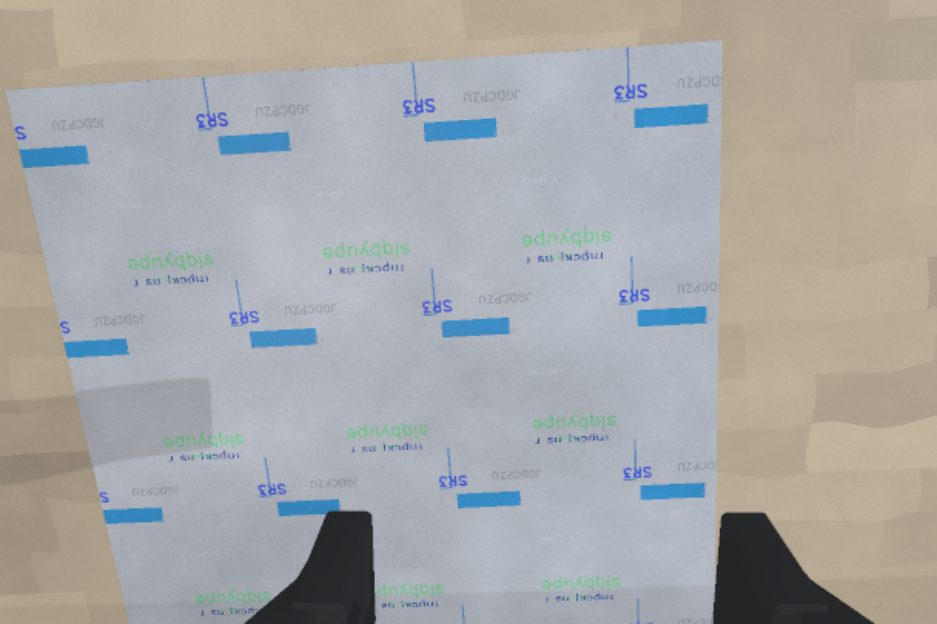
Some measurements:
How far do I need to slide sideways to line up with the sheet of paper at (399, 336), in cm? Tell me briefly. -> 3.9 cm to the left or so.
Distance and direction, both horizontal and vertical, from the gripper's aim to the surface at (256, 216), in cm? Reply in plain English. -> 8.2 cm to the left and 4.6 cm up in the gripper's own frame.
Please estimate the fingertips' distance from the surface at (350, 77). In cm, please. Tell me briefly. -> 14.8 cm away.
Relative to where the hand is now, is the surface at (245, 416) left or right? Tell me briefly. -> That's left.
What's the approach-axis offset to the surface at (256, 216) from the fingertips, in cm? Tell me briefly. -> Close to 11.1 cm.
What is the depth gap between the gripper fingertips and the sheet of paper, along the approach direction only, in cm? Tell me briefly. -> That'd be 11.2 cm.
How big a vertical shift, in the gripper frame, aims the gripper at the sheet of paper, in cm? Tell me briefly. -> 0.7 cm up relative to the gripper axis.
